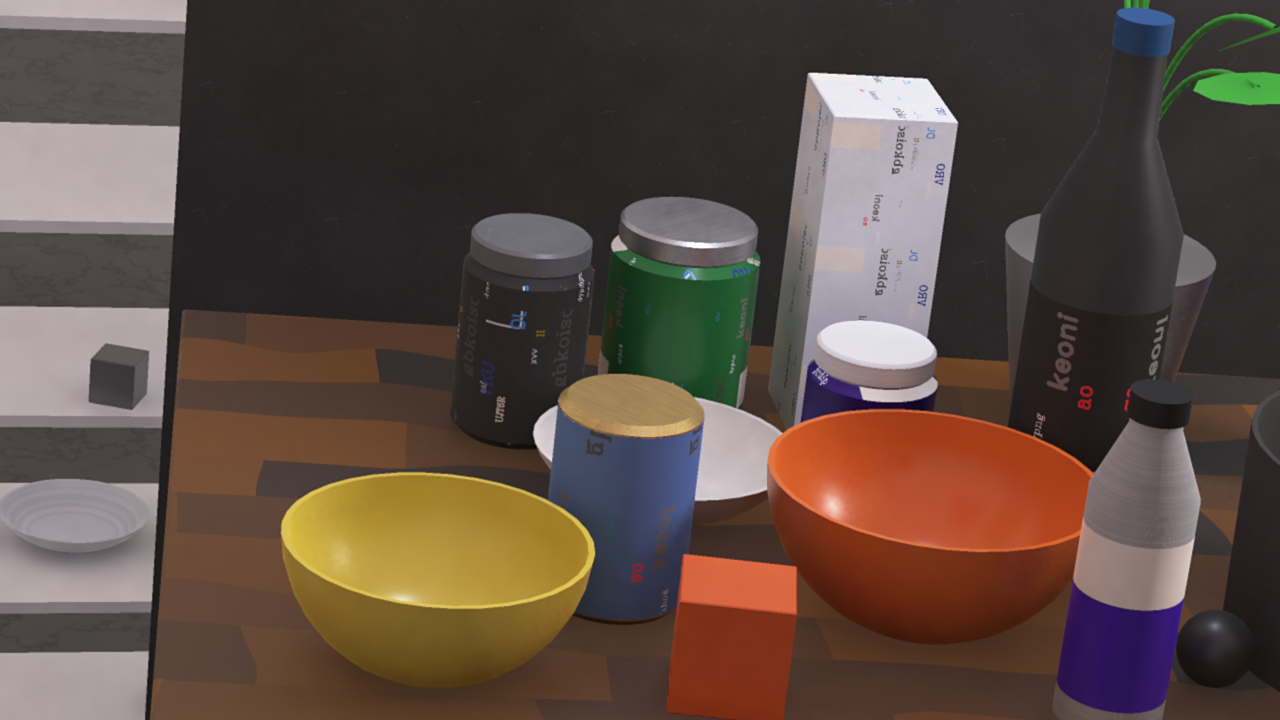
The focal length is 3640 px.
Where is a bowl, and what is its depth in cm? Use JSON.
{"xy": [435, 564], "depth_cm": 183.2}
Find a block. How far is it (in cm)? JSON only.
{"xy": [732, 639], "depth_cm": 174.2}
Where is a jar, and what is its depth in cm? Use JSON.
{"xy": [520, 325], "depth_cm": 199.7}
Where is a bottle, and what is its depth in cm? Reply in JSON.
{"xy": [1131, 565], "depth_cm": 174.5}
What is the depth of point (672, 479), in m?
1.815
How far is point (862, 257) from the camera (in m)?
2.042
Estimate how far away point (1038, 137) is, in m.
2.392
